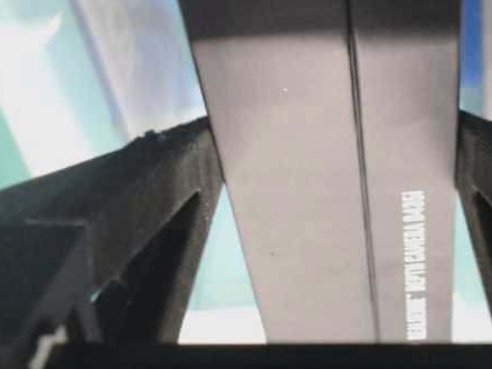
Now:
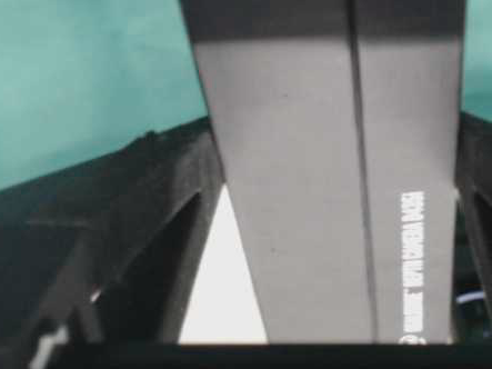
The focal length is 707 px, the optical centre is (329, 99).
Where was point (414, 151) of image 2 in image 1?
moved
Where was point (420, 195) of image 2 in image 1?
moved
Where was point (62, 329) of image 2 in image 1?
on the gripper
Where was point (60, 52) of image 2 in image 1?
out of view
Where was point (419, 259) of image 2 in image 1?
moved
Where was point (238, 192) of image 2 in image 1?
moved
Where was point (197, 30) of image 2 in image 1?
moved
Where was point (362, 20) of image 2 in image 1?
moved
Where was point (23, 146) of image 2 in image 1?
out of view
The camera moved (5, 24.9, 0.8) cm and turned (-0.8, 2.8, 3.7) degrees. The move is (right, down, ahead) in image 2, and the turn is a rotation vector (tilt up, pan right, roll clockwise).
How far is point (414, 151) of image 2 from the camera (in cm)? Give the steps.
Same point in image 1: it moved, so can't triangulate
Depth by eye ≈ 14.5 cm
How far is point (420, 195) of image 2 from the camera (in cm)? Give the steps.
Same point in image 1: it moved, so can't triangulate
Depth by eye ≈ 15.3 cm
